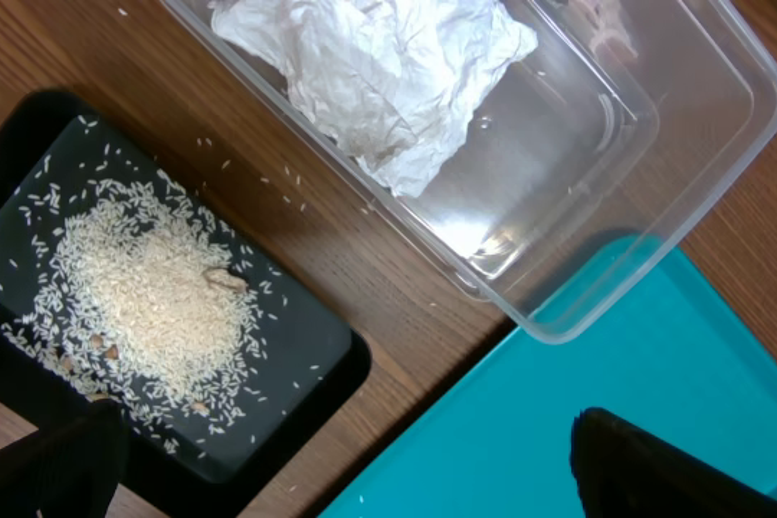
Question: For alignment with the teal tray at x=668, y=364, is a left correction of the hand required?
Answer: no

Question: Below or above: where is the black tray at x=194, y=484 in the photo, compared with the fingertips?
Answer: below

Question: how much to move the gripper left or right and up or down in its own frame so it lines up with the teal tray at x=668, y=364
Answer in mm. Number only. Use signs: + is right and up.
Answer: 258, -170

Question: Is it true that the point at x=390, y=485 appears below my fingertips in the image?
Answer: yes

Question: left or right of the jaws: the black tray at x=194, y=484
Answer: left

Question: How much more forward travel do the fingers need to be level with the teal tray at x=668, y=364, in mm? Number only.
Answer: 232

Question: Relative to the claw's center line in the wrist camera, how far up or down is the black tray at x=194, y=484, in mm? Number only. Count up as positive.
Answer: -245

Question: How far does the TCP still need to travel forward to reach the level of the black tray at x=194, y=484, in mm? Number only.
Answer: 179

